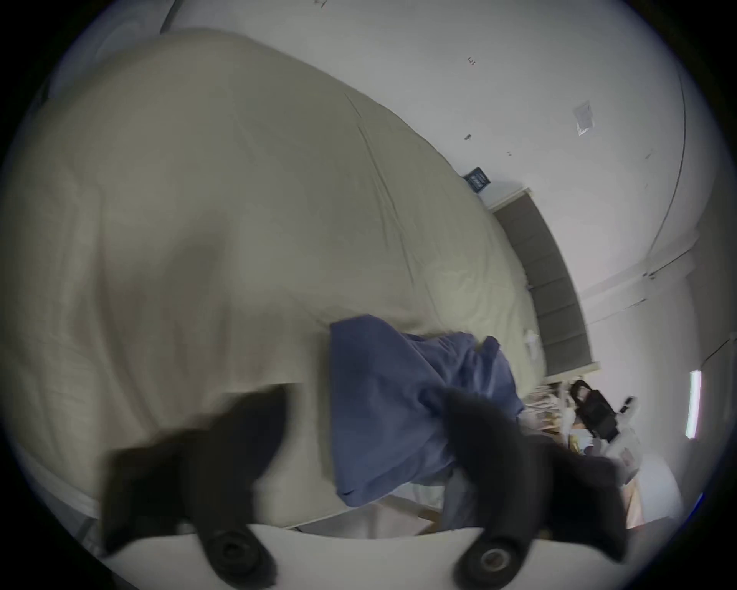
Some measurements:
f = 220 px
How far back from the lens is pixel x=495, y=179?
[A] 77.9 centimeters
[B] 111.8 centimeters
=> B
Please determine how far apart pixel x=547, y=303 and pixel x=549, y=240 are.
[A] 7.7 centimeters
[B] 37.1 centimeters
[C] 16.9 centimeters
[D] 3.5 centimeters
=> B
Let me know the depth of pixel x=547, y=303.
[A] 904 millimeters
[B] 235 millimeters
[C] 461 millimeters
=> A
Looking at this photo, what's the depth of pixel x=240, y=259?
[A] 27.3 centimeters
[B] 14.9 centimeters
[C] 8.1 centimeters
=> B
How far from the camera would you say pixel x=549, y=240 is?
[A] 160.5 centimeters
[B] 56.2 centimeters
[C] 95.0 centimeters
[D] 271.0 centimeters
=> C
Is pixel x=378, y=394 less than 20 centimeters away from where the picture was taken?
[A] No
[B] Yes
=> B
